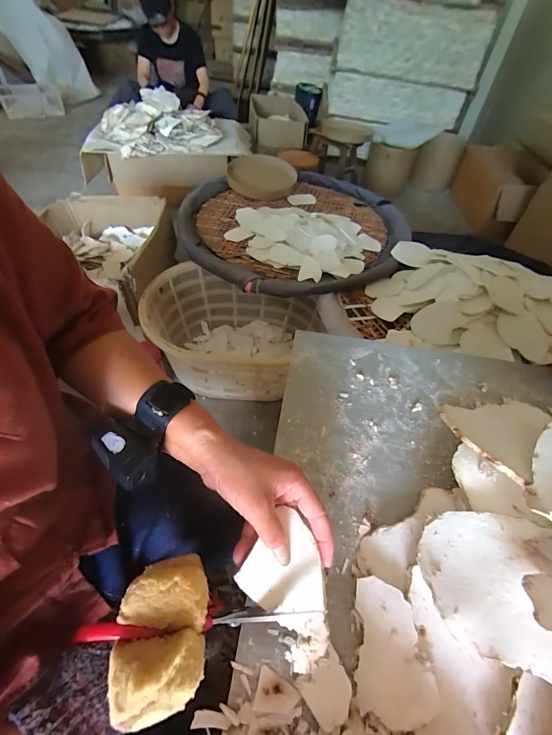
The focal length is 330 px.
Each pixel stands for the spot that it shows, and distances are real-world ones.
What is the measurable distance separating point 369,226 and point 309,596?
52.90 inches

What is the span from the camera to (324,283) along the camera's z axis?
1021 millimetres

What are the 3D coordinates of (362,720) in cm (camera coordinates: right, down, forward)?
(6.8, 27.7, 25.9)

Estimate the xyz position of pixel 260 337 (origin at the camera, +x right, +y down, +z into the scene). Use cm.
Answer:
(-6.0, -11.3, 126.5)

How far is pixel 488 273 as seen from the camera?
0.90 metres

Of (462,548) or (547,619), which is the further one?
(462,548)

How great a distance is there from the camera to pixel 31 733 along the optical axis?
0.627 feet

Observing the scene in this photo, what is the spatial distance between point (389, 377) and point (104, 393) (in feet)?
1.21

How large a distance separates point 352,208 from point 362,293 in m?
0.61

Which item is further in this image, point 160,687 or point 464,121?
point 464,121

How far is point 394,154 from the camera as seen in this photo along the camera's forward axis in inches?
84.26

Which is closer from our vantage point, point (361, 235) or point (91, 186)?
point (361, 235)

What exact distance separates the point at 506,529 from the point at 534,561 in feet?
0.10

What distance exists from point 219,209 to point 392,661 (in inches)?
58.84

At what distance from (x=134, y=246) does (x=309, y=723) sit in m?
1.45

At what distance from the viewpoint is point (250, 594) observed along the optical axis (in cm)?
27.0

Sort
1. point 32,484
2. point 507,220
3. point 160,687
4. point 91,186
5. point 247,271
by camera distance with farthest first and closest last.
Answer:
point 91,186
point 507,220
point 247,271
point 32,484
point 160,687

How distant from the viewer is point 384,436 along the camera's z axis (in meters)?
0.43

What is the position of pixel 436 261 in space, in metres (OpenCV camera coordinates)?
(0.516, -0.343, 1.065)

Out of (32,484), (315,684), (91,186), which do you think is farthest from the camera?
(91,186)

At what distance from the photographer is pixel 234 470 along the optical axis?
274 millimetres

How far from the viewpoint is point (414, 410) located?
44.9cm

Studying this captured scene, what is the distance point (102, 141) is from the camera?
6.187ft
